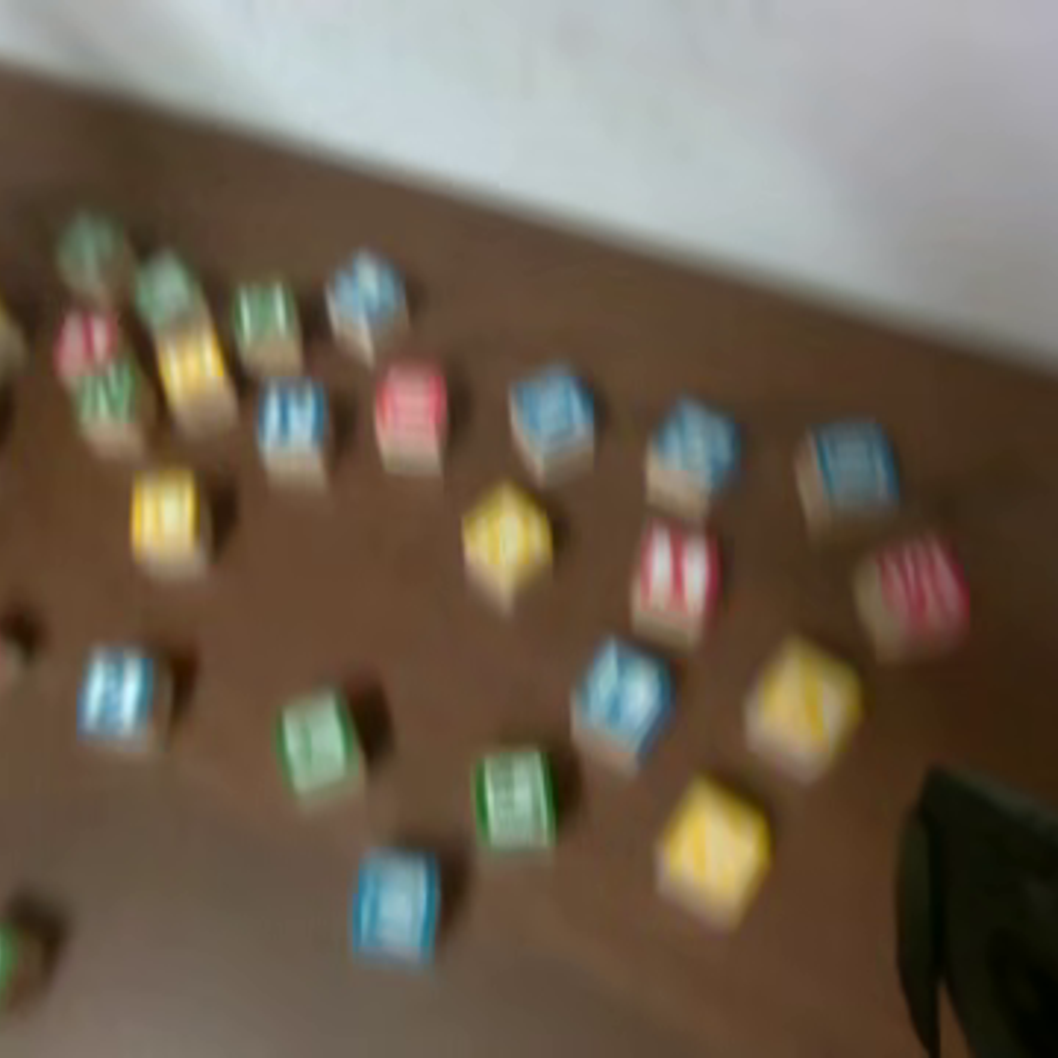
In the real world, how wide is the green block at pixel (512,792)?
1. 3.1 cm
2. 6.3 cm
1
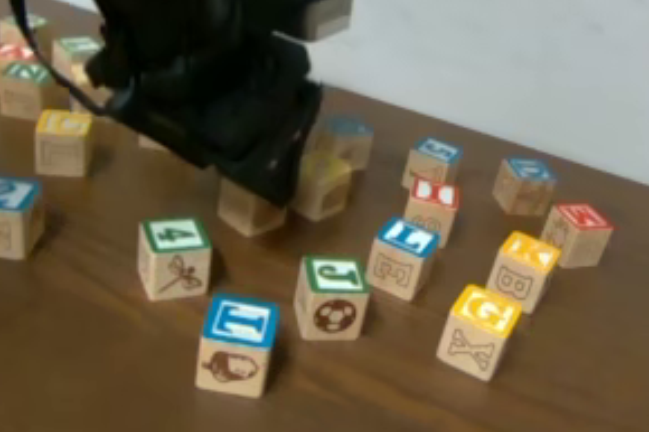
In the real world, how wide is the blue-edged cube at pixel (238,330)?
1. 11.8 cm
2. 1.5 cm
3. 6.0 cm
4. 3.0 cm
4
